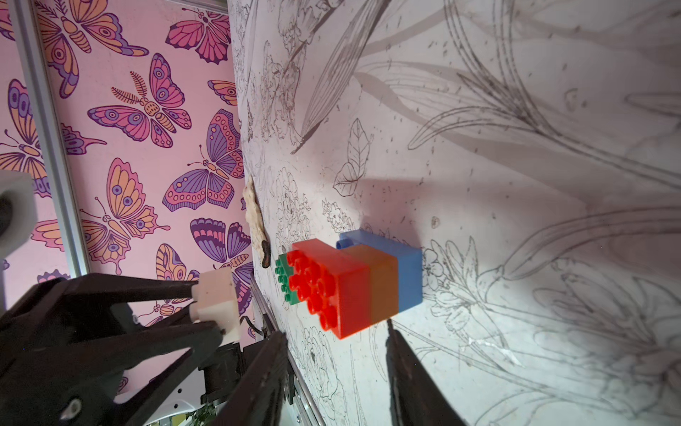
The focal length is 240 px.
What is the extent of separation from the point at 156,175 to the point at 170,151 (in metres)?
0.068

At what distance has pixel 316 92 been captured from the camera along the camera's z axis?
23.3cm

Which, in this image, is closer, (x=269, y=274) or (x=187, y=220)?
(x=269, y=274)

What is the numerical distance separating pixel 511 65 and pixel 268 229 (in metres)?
0.452

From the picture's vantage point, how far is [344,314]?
115mm

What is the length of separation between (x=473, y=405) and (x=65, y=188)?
794 millimetres

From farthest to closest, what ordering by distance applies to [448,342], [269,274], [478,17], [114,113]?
[114,113], [269,274], [448,342], [478,17]

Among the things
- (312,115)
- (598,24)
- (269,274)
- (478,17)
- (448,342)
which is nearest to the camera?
(598,24)

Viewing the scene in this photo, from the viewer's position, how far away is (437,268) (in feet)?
0.433

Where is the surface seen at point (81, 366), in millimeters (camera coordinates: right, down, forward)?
(-112, 65, 106)

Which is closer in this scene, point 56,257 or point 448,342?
point 448,342

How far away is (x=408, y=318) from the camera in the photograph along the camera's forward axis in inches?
6.15

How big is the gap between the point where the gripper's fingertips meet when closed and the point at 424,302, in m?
0.071

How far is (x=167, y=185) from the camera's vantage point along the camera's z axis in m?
0.641

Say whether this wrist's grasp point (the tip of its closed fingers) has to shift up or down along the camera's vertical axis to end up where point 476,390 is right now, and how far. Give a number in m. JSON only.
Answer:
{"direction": "down", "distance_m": 0.034}

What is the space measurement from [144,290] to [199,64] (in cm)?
67.4

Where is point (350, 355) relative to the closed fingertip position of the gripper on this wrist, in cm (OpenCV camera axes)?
(1.5, 8.3, 13.8)

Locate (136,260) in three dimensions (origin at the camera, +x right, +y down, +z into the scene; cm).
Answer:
(-52.3, 12.7, 63.1)

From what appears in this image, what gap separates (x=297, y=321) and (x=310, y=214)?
0.620 ft

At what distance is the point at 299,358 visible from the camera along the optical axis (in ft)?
1.278

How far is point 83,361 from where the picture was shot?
0.107 metres

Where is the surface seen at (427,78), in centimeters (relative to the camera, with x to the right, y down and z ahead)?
(4.8, -6.2, 12.3)

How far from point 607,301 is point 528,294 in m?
0.022

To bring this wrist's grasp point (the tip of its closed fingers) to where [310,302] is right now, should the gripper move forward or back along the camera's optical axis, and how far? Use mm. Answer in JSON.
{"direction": "forward", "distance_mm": 42}

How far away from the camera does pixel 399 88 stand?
141 millimetres

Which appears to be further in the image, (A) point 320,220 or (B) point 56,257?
(B) point 56,257

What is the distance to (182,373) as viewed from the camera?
136mm
